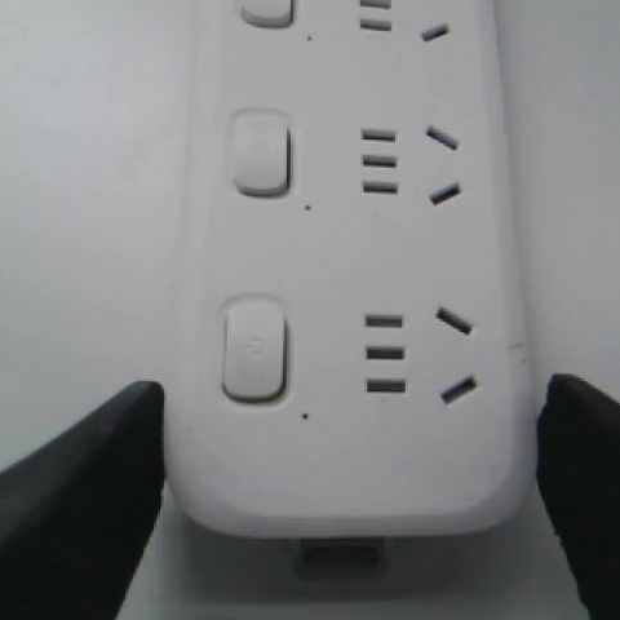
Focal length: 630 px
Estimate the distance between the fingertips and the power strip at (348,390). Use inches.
0.5in.

